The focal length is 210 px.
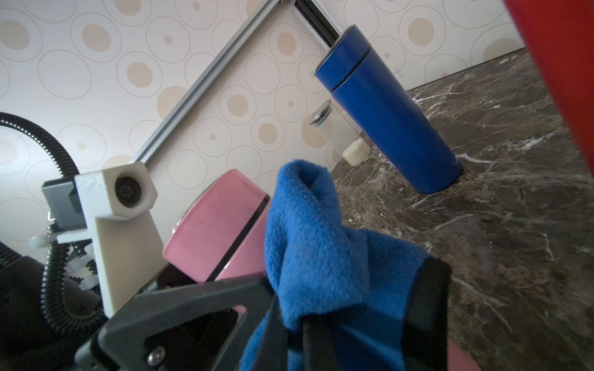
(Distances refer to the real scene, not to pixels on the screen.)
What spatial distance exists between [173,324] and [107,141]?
2.100ft

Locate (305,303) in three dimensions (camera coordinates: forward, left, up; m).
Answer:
(0.069, -0.003, -0.037)

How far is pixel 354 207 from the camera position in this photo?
41.8 cm

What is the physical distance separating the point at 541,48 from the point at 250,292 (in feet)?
0.575

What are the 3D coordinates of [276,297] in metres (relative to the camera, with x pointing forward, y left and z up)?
(0.086, 0.008, -0.044)

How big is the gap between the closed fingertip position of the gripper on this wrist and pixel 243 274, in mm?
30

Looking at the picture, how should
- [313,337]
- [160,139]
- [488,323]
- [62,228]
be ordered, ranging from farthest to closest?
[160,139], [488,323], [62,228], [313,337]

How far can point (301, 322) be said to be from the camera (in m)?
0.071

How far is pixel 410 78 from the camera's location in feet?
1.857

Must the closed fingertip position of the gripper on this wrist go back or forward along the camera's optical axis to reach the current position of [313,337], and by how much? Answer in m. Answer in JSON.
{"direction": "back", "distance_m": 0.031}

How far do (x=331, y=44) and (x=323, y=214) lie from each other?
2.242 feet

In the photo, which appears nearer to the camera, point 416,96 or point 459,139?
point 459,139

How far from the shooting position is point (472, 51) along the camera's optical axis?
413 millimetres

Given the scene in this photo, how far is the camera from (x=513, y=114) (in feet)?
0.875

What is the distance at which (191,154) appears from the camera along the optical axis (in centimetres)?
58.9

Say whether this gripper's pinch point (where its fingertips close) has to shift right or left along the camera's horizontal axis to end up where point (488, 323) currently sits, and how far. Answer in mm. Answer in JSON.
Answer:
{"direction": "right", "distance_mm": 156}

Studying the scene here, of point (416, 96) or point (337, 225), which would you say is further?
point (416, 96)

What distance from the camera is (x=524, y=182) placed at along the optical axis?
211 millimetres

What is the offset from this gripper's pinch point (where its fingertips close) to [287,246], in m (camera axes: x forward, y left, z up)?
(-0.013, 0.004, 0.028)

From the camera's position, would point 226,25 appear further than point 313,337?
Yes

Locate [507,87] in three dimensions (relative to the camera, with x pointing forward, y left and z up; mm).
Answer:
(300, -306, 131)

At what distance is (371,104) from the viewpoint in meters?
0.239

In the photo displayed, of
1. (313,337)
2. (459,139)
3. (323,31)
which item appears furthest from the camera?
(323,31)

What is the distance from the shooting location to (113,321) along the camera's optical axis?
0.098 m

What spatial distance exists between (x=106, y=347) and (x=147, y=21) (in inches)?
27.34

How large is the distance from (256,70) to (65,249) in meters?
0.583

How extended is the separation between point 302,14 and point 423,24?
33.4 centimetres
